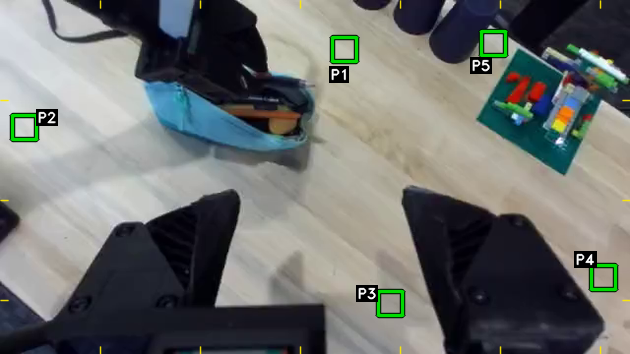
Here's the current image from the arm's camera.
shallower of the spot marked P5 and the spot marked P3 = the spot marked P3
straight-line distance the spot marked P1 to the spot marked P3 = 0.397 m
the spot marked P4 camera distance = 0.526 m
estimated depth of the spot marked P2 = 0.517 m
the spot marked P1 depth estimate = 0.589 m
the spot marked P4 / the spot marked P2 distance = 0.870 m
